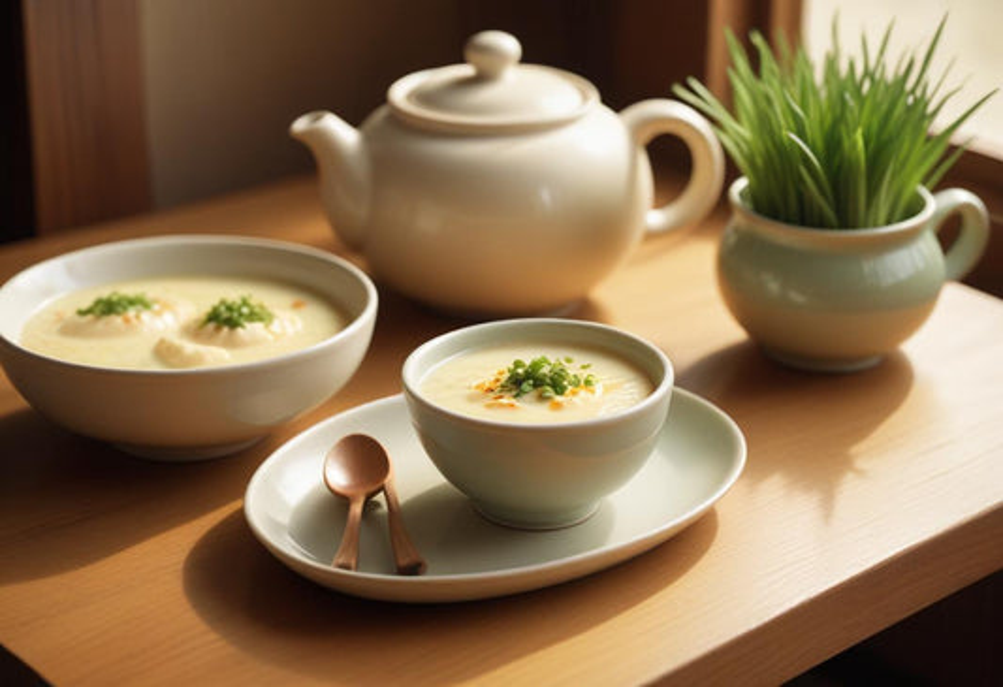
Of the white oval plate @ (467, 533) and the teapot lid @ (492, 91), the one you would call bigger is the white oval plate.
Lengthwise, the bowl foot @ (185, 450) comes in at around 73 mm.
The physical length of the pale green ceramic planter @ (842, 279) comes to roughly 140 mm.
The distance from the white teapot @ (501, 181) to the pale green ceramic planter @ (842, 279) is 192 mm.
The length of the white teapot @ (501, 181) is about 225 mm.
